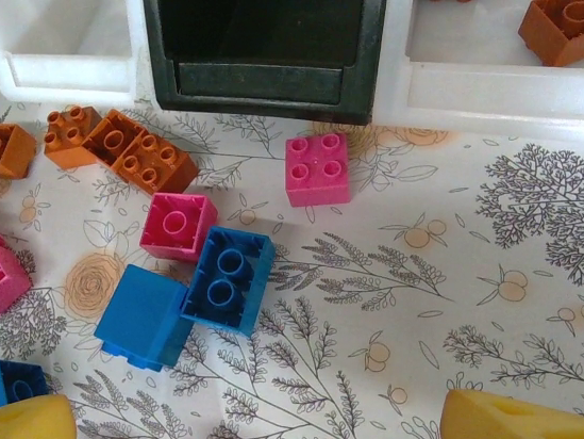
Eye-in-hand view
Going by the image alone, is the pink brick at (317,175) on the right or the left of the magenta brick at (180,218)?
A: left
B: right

B

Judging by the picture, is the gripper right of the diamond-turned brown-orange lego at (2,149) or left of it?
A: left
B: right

B

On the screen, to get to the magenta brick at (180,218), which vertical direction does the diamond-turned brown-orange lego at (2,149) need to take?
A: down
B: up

A

